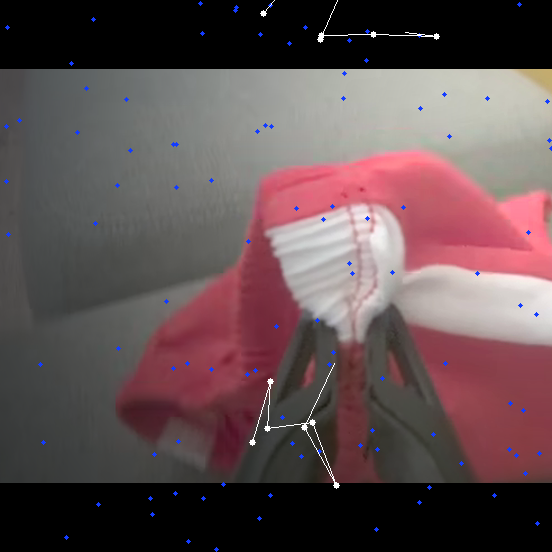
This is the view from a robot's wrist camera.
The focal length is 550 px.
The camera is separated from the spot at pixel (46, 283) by 46.1 centimetres.
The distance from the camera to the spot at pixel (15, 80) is 159.3 centimetres.
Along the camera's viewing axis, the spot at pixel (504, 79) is 58.1 centimetres out.
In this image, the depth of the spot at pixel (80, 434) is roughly 23.8 centimetres.
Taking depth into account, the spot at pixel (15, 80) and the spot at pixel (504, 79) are 143.5 centimetres apart.
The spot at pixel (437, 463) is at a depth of 6.7 centimetres.
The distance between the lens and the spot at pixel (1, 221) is 105.0 centimetres.
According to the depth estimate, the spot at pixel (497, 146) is 49.8 centimetres from the camera.
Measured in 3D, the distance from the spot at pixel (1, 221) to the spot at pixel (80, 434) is 92.3 centimetres.
